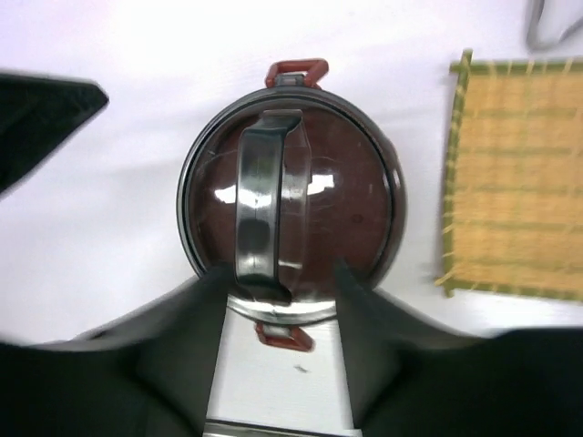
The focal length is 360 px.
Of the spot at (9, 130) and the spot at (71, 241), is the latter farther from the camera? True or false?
true
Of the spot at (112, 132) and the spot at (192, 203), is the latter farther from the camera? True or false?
false
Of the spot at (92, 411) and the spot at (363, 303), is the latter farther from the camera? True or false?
true
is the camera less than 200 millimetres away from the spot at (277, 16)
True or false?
false
